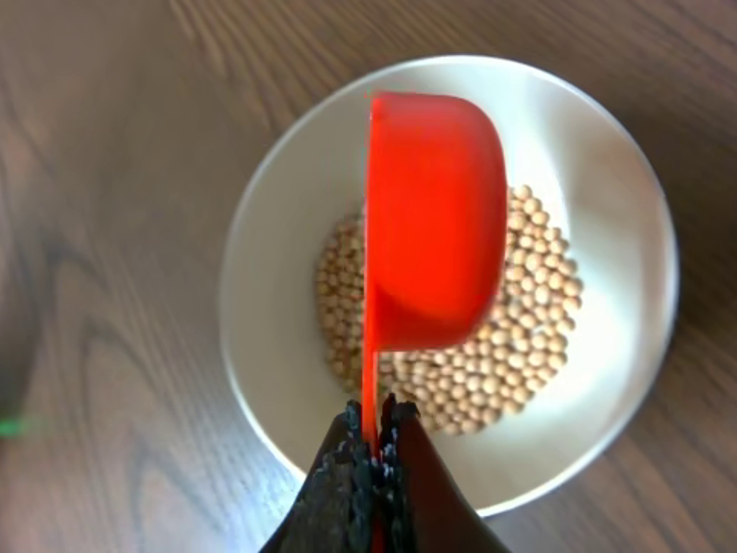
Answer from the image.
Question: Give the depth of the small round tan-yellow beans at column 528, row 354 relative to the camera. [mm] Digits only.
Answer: 213

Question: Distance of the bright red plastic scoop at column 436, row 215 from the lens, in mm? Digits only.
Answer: 99

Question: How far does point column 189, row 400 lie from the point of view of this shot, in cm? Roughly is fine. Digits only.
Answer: 34

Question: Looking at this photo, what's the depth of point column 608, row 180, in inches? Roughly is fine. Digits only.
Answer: 8

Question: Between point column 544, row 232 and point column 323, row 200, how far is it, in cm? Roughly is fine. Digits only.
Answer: 10

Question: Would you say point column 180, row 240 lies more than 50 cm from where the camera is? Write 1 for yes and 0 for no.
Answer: 0

